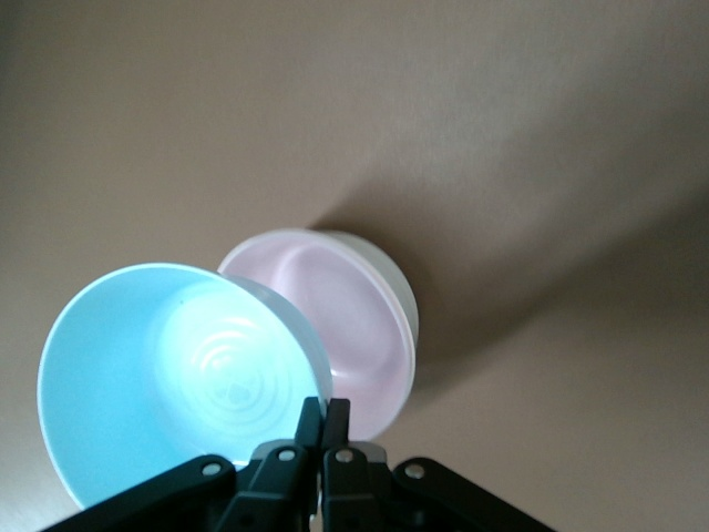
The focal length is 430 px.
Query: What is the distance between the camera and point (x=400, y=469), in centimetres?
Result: The camera is 11.0 centimetres from point (x=400, y=469).
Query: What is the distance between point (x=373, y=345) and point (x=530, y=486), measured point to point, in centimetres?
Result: Best guess: 12.6 centimetres.
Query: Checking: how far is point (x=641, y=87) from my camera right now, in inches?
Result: About 6.9 inches from the camera.
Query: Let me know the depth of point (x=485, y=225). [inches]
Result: That's 8.7 inches.
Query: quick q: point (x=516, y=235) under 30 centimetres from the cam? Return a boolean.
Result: true
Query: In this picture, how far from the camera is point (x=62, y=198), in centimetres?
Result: Maybe 35.9 centimetres.
